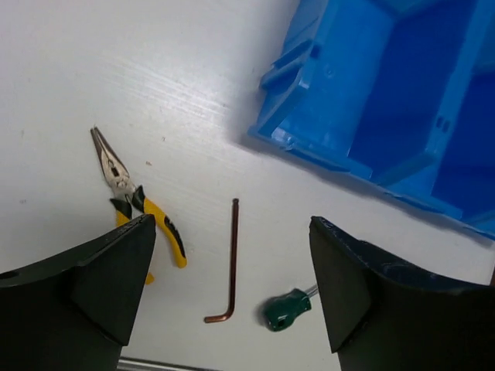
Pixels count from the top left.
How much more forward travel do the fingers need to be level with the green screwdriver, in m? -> 0.030
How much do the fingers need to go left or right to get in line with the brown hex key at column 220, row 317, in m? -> left: 0.019
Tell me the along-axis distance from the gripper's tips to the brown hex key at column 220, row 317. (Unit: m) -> 0.026
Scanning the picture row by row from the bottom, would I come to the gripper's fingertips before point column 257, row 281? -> no
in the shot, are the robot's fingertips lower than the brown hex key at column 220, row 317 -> no
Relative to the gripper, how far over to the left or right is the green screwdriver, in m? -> right: 0.049
